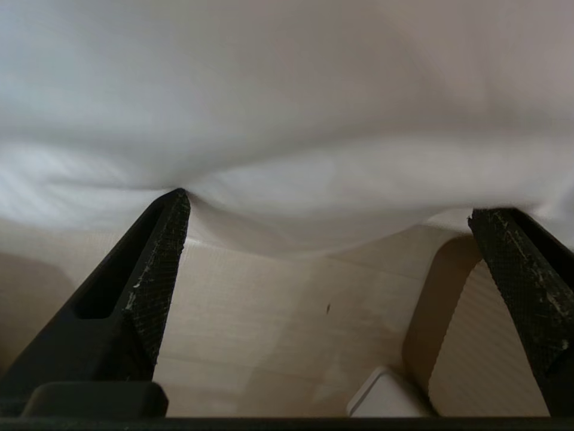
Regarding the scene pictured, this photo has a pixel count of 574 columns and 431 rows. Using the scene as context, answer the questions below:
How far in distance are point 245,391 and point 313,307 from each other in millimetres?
185

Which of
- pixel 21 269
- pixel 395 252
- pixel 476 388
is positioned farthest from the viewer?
pixel 395 252

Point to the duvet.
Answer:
(304, 107)

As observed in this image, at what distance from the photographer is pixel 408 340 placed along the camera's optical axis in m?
0.641

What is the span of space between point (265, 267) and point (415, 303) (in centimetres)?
26.4

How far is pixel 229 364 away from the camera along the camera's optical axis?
0.628m

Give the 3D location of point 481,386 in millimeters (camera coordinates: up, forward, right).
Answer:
(-207, 458, 236)

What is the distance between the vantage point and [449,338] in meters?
0.534

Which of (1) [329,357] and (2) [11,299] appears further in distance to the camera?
(1) [329,357]

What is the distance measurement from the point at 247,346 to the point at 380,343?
0.227 m

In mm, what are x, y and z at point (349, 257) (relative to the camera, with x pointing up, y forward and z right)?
(-67, 614, 99)

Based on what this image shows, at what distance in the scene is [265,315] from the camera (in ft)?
2.011

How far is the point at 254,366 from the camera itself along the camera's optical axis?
2.096 ft

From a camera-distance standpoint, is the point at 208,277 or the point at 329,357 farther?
the point at 329,357

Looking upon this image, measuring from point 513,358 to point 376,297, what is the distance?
0.793 ft

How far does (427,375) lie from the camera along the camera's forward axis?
56.9 cm

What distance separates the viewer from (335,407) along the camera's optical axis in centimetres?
67.9

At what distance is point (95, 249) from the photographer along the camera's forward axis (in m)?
0.532
